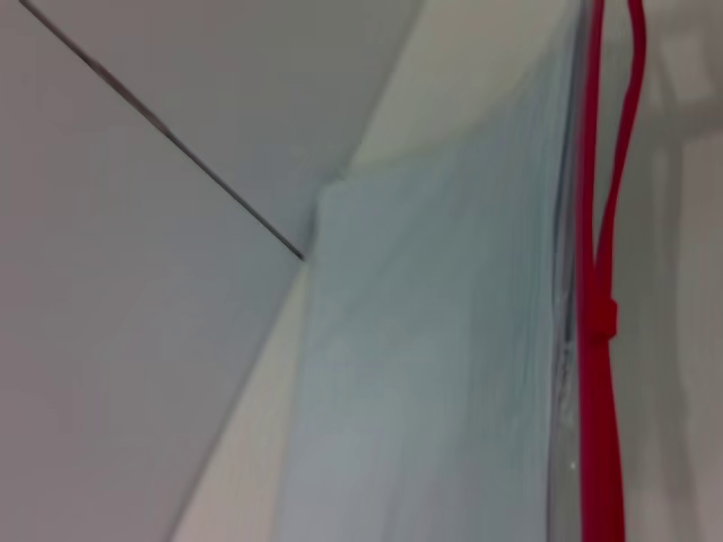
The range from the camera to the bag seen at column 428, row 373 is 32 cm.
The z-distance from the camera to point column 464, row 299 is 33 cm.
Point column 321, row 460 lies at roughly 33 cm from the camera.
